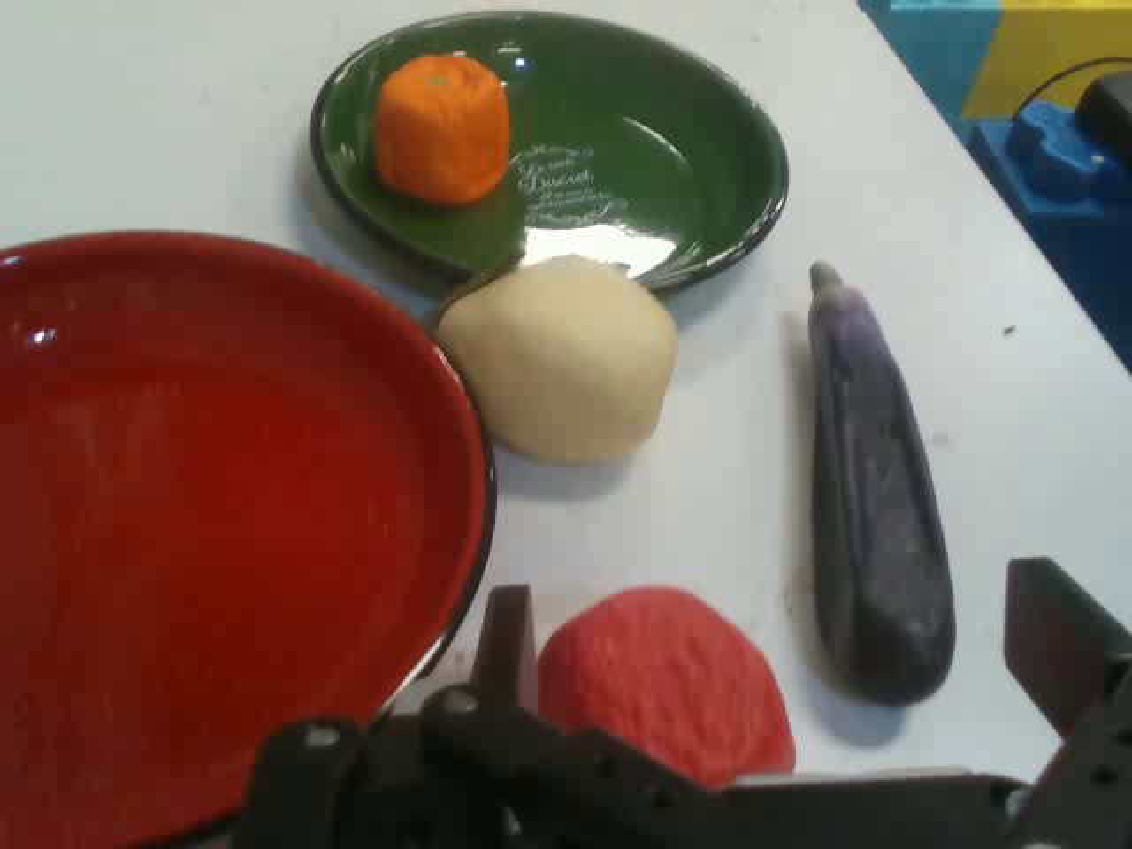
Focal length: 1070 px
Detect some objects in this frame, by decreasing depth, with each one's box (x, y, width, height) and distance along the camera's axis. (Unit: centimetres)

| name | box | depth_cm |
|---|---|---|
| yellow and blue block | [860, 0, 272, 142] | 132.1 |
| green oval dish | [310, 12, 479, 276] | 55.7 |
| orange toy pumpkin | [375, 55, 134, 150] | 47.7 |
| red plate | [0, 233, 495, 616] | 37.7 |
| beige toy potato | [437, 256, 240, 207] | 36.7 |
| purple eggplant | [808, 262, 147, 442] | 34.4 |
| red round toy | [538, 587, 256, 200] | 27.9 |

